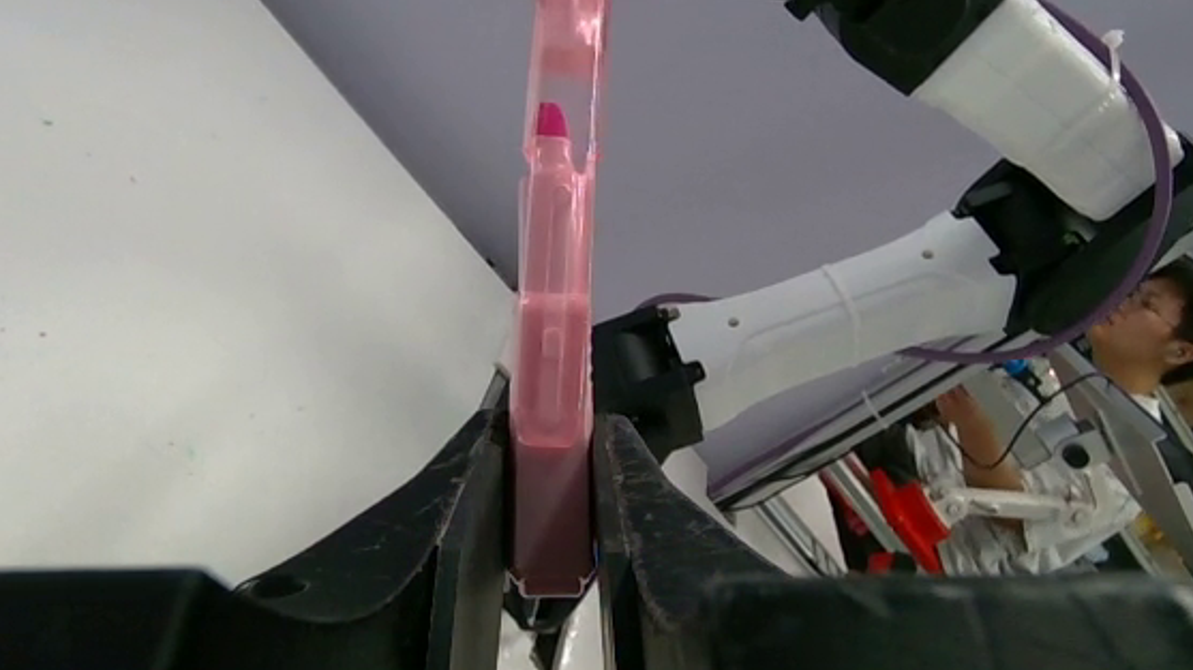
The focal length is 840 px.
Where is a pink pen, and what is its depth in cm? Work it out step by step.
Pixel: (551, 394)
Edges: (521, 262), (589, 264)
Apparent span = sqrt((589 - 521)^2 + (264 - 262)^2) = 68 px
Real span: about 1.1 cm
Distance from the camera = focal length * real span / apparent span = 840 * 1.1 / 68 = 13.6 cm
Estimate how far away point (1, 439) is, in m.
0.297
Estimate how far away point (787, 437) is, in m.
0.852
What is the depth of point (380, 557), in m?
0.083
